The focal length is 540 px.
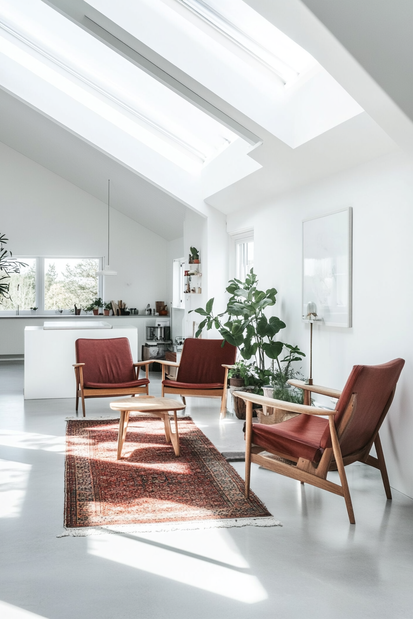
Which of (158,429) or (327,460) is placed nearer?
(327,460)

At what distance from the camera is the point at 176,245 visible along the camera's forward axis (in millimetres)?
10211

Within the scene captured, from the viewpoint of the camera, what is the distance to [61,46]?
5711 millimetres

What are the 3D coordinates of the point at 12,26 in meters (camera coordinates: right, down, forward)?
(-2.06, -3.00, 5.71)

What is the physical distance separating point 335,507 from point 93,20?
3.81 m

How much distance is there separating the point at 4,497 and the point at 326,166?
3333 mm

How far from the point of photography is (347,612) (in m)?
2.12

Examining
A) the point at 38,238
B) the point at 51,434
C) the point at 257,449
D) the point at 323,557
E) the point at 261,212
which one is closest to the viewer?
the point at 323,557

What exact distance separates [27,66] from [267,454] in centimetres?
537

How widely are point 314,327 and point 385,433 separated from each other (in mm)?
1328

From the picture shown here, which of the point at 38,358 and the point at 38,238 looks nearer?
the point at 38,358

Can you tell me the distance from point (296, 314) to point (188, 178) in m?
2.72

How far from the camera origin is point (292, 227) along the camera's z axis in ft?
17.0

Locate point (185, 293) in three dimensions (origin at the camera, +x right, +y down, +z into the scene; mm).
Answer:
(-301, -240, 7898)

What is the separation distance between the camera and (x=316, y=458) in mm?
3014

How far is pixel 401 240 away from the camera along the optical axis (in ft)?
11.3

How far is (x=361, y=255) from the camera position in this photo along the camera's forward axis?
3910 millimetres

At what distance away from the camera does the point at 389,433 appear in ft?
11.7

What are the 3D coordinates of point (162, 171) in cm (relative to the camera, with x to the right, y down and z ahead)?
(-55, -175, 682)

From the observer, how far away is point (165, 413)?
438 centimetres

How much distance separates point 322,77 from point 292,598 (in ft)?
10.8

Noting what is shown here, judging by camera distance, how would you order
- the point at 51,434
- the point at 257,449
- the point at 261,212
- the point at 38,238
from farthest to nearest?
1. the point at 38,238
2. the point at 261,212
3. the point at 51,434
4. the point at 257,449

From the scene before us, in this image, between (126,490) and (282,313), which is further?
(282,313)
